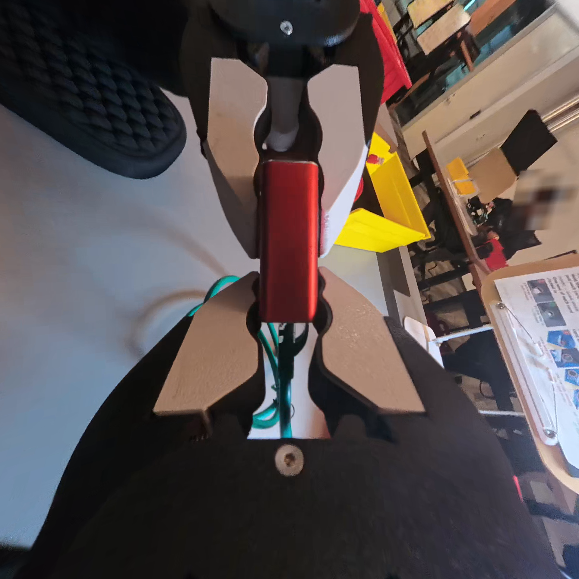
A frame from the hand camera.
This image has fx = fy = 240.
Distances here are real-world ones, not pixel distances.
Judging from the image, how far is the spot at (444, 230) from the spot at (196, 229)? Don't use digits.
one thousand nine hundred ten millimetres
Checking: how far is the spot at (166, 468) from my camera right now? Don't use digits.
forty-eight millimetres
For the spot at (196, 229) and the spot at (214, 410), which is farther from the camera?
the spot at (196, 229)
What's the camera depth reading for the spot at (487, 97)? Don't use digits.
four thousand ninety-five millimetres
